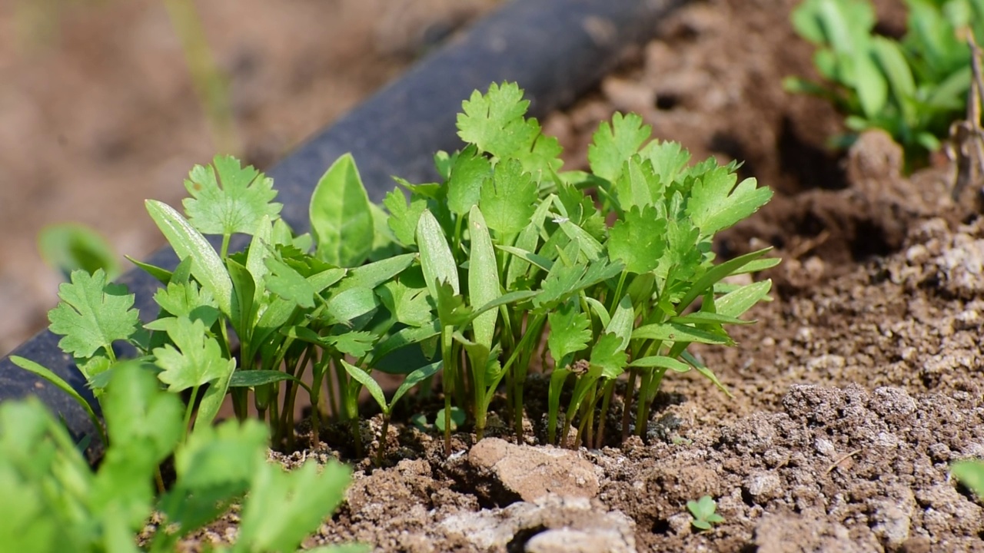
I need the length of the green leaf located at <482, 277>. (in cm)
Around 2.4 cm, longest side.
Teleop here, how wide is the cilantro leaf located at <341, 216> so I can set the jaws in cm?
1.2 cm, roughly.
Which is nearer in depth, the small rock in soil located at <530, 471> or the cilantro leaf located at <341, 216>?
the small rock in soil
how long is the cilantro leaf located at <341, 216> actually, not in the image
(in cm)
About 2.1 cm, I think.
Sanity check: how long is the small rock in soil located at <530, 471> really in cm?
Somewhere around 2.2 cm.
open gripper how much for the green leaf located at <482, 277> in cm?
Looks like 0.5 cm.
